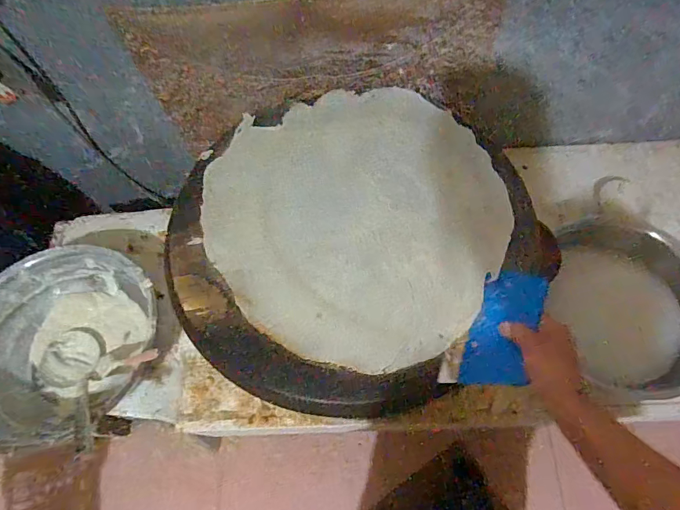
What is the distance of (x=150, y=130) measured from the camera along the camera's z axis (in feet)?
3.442

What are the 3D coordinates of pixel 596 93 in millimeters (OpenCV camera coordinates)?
(559, -351, 860)

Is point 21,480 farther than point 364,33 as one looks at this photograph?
Yes

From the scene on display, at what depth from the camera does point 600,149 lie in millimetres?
979

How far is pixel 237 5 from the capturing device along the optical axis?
0.713 metres

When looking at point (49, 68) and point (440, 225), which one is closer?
point (440, 225)

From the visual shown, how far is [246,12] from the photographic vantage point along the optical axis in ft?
2.363

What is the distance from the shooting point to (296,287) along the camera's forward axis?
0.568 m

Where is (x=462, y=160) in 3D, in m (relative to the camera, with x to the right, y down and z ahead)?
(0.193, -0.148, 0.630)

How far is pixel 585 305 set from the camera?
2.692 feet

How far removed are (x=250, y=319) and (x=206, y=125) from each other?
568 millimetres

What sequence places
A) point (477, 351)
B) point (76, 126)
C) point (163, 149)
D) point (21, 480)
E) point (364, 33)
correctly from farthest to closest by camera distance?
point (21, 480), point (163, 149), point (76, 126), point (364, 33), point (477, 351)

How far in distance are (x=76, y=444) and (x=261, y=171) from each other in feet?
3.626

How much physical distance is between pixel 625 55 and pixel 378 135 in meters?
0.553

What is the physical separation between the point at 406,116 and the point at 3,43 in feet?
2.416

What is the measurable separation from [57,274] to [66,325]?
0.109 metres

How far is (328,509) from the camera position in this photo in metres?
1.216

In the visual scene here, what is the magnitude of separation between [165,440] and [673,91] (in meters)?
1.574

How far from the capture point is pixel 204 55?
2.600ft

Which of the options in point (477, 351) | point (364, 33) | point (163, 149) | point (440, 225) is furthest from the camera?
point (163, 149)

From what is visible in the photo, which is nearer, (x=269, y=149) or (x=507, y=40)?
(x=269, y=149)

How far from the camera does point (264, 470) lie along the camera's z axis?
122.4cm

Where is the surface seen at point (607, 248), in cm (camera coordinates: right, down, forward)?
(53.2, -1.4, 78.6)
